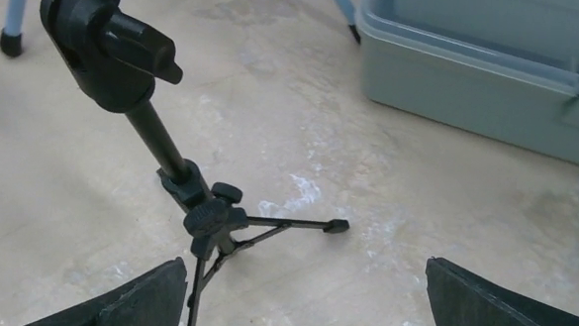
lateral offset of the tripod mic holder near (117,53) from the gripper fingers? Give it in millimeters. Just about 51 millimeters left.
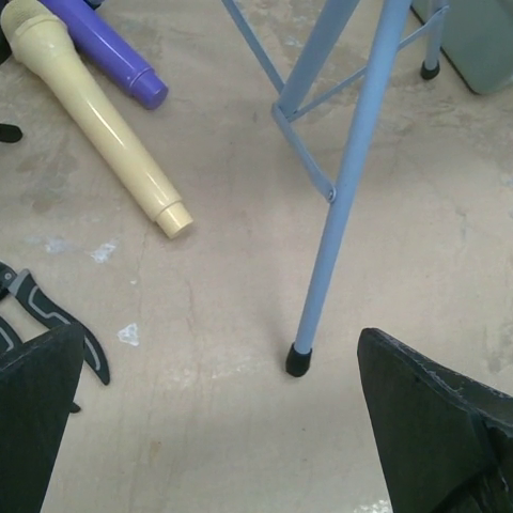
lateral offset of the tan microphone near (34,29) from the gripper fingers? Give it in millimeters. Just about 160 millimeters left.
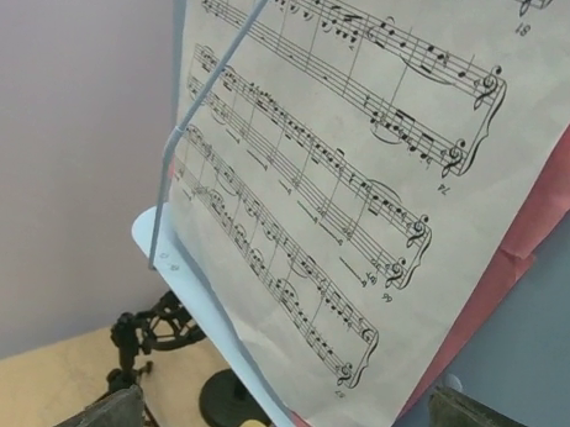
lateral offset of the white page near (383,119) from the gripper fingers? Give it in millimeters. Just about 32 millimeters right.
